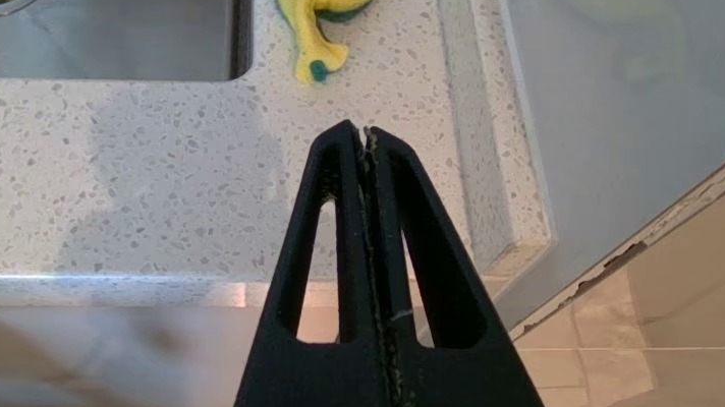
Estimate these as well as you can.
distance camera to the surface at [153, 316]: 30.2 cm.
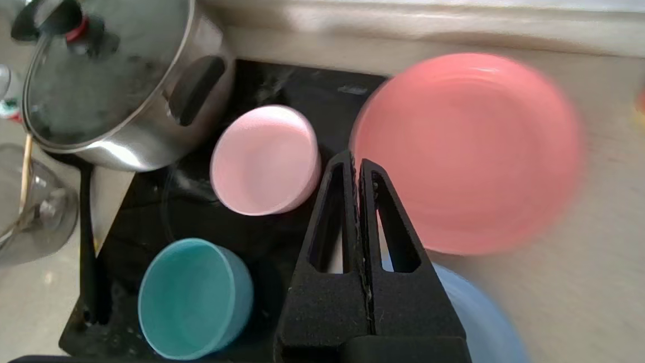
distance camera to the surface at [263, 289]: 38.8 cm.
